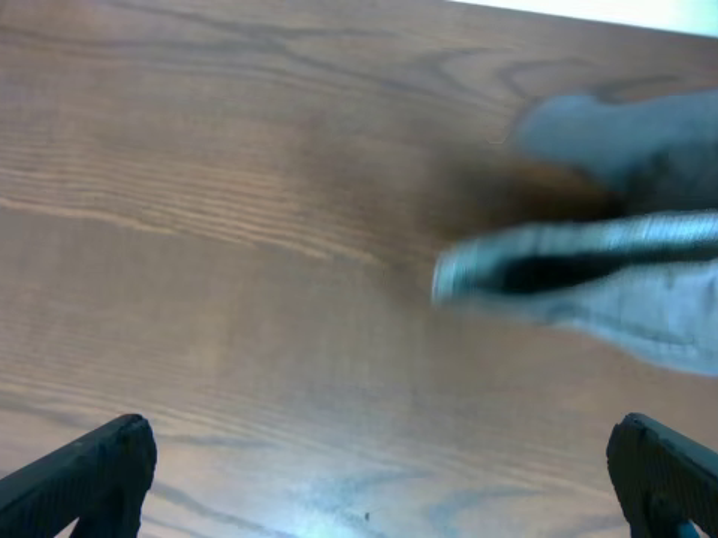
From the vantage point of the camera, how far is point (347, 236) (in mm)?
499

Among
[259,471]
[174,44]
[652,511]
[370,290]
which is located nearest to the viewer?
[652,511]

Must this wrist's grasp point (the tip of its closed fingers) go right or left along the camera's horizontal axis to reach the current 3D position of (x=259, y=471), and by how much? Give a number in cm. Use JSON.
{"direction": "left", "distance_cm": 9.3}

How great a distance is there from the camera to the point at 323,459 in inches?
17.22

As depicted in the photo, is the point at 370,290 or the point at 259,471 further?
the point at 370,290

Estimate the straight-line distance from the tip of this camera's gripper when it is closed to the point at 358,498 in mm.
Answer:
372

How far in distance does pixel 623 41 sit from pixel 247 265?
0.508 meters

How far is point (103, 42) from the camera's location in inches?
23.05

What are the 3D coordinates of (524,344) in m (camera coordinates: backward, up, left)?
(-0.459, -0.072, -0.159)

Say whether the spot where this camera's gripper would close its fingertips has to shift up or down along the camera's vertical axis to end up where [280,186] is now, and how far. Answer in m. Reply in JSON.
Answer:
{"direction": "up", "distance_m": 0.122}

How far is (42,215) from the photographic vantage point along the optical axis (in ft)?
1.708

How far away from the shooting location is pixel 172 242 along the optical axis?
50.6cm

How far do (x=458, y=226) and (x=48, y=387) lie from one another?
1.391ft

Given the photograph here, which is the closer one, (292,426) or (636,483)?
(636,483)

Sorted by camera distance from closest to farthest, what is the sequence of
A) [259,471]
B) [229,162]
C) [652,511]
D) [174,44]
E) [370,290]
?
[652,511] → [259,471] → [370,290] → [229,162] → [174,44]

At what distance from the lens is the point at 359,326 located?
18.55 inches

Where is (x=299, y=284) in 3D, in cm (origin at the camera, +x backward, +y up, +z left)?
(-48.7, -1.5, 5.8)

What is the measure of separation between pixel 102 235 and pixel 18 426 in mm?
193

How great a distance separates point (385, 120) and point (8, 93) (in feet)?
1.409

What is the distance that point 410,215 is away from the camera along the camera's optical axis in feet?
1.650

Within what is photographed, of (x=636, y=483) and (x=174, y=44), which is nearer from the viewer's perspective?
(x=636, y=483)

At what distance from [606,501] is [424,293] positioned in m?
0.246

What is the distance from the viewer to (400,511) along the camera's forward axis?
0.422 meters

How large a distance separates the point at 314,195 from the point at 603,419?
35.7cm

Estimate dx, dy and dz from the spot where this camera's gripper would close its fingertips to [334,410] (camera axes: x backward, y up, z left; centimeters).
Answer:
(-35.5, -9.6, 2.7)

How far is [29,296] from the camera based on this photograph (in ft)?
1.622

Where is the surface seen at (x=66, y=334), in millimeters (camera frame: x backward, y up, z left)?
(-482, -63, 282)
